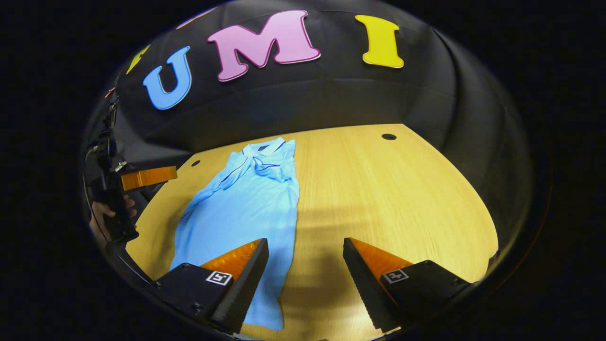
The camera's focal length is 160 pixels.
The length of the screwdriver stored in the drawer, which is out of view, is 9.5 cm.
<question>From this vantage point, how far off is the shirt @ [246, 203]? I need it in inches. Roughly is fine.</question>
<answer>13 in</answer>
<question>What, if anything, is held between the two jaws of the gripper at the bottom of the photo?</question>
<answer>Nothing is held between the two jaws.</answer>
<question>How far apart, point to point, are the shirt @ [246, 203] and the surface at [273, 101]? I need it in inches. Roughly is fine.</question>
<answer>17 in</answer>
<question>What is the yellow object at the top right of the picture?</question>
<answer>A letter I</answer>
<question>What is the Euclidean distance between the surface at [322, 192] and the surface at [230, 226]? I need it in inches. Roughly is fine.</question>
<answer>8 in</answer>
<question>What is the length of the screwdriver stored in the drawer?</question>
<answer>9.5 cm</answer>
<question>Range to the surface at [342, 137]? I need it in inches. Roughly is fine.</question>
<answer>20 in</answer>
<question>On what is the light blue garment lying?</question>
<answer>On the wooden table</answer>
